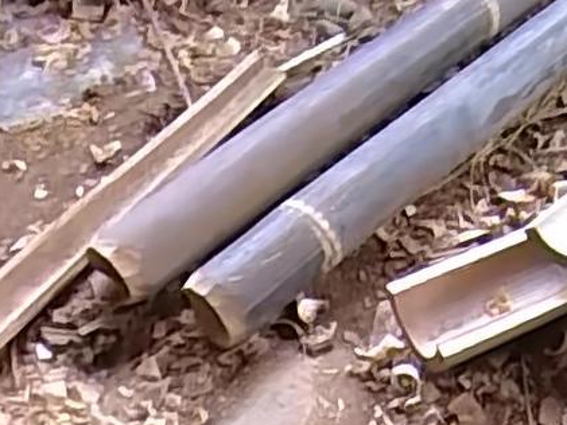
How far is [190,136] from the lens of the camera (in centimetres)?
74.8

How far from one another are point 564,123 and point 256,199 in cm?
29.3

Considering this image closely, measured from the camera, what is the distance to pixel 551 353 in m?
0.581

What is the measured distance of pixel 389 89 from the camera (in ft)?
2.395

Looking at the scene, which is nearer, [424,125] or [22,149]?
[424,125]

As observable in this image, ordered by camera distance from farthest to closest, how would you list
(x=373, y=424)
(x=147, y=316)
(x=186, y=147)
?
(x=186, y=147) > (x=147, y=316) > (x=373, y=424)

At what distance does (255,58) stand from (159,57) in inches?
4.03

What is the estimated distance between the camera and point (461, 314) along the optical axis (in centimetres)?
59.3

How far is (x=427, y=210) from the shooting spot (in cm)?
70.3

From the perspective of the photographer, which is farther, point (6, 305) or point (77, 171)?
point (77, 171)

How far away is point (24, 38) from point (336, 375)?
525 millimetres

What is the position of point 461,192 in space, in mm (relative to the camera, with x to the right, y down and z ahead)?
(145, -16, 715)

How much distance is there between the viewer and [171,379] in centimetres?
60.1

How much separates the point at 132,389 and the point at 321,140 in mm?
236

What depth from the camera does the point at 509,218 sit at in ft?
2.212

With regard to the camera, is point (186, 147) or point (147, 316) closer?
point (147, 316)

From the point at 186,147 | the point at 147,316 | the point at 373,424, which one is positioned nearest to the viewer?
the point at 373,424

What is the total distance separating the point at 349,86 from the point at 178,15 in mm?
278

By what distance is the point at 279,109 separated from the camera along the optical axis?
2.306 ft

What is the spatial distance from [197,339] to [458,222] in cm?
22.1

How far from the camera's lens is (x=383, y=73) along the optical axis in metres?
0.735

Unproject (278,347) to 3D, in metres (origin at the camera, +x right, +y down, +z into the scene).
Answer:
(-0.004, 0.092, 0.607)

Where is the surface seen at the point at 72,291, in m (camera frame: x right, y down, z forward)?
(-0.153, 0.057, 0.652)
